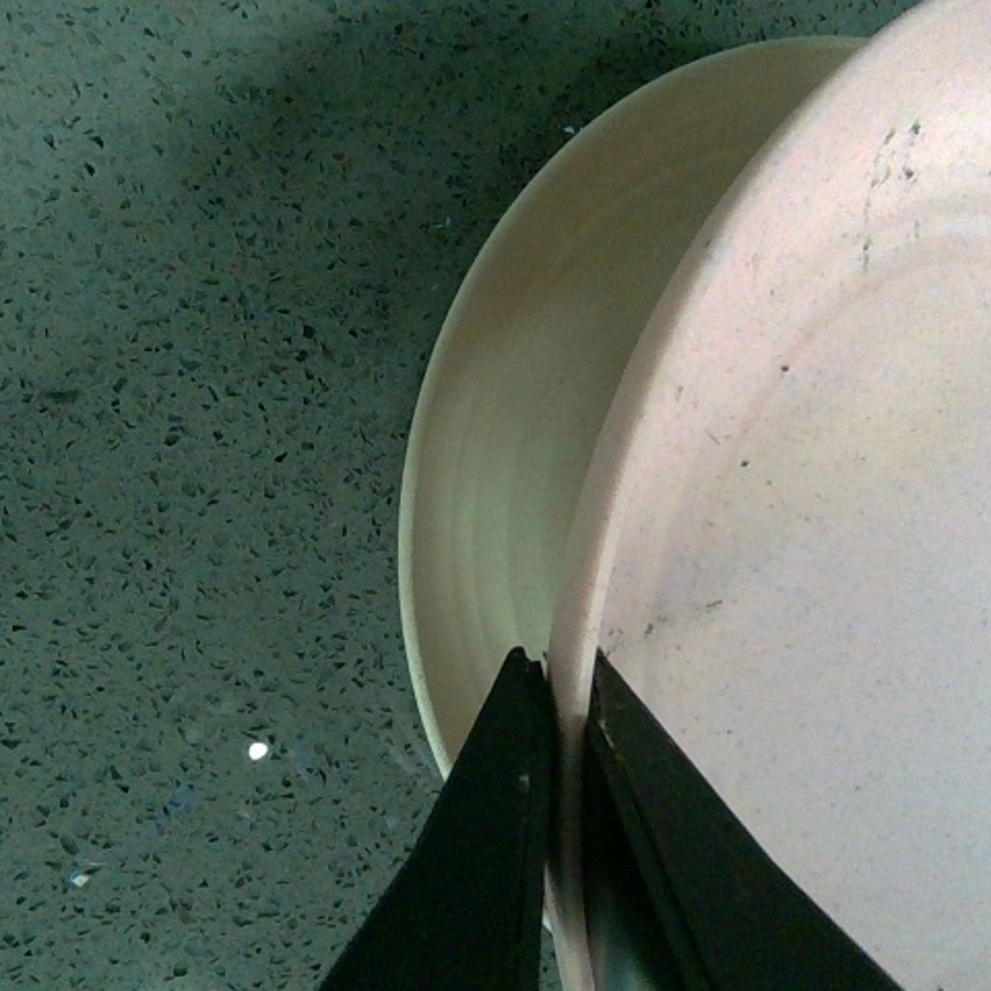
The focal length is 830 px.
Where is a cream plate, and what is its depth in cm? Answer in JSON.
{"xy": [508, 453], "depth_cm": 17.1}
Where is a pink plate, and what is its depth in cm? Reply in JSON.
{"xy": [868, 517], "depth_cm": 13.5}
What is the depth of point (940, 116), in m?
0.117
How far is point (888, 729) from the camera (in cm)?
14.0
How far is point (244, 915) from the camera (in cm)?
17.6
